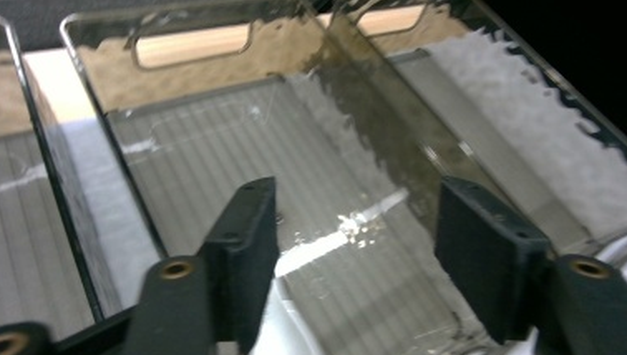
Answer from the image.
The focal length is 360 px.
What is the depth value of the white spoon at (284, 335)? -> 19.6 centimetres
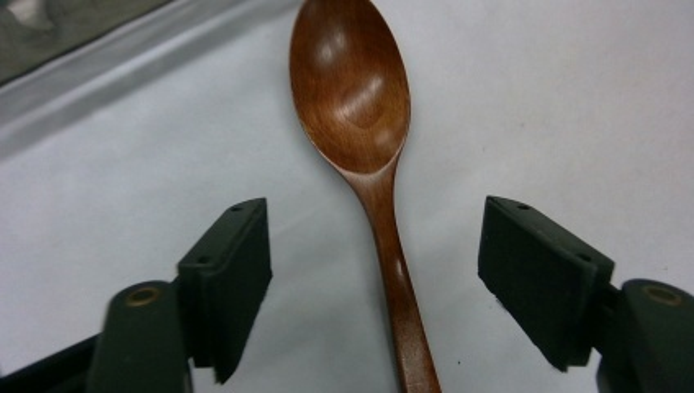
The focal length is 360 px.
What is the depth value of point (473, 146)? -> 14.0 centimetres
